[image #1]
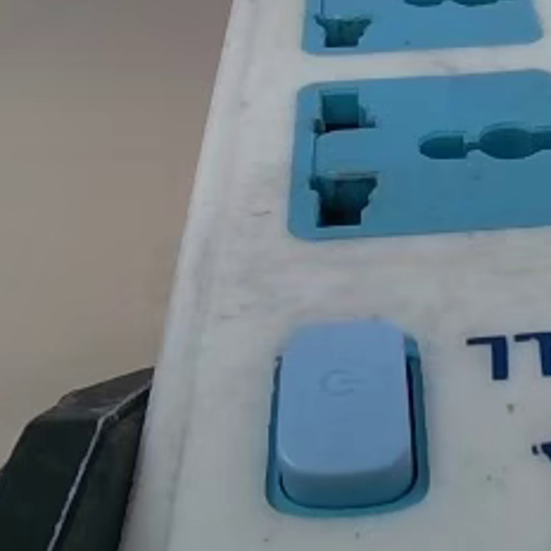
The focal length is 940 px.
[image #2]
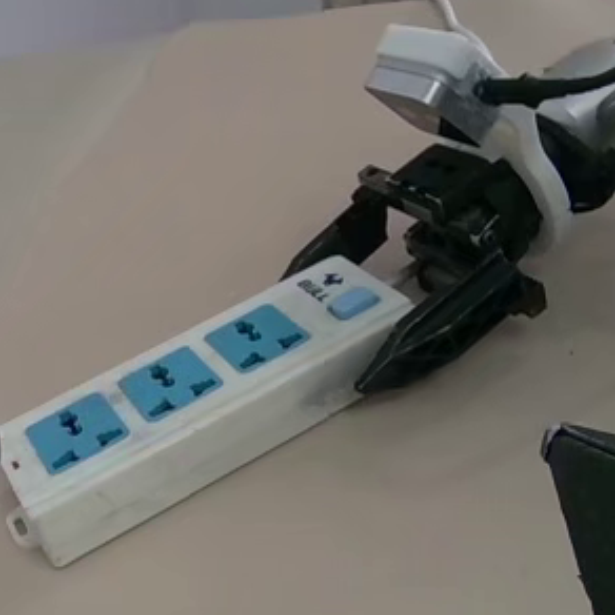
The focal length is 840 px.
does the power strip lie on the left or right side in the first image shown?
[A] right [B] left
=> A
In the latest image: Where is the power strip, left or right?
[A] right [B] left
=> B
